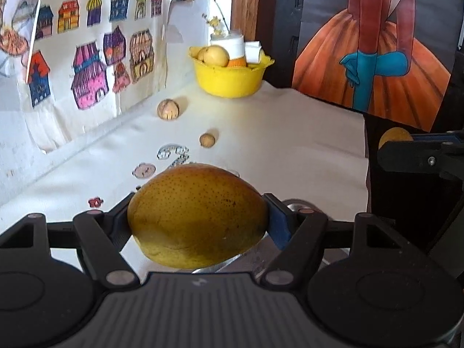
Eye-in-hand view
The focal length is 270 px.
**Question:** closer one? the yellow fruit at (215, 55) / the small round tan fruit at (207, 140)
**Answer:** Pretty sure it's the small round tan fruit.

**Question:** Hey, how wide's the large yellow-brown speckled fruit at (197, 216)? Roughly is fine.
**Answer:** Close to 6 centimetres.

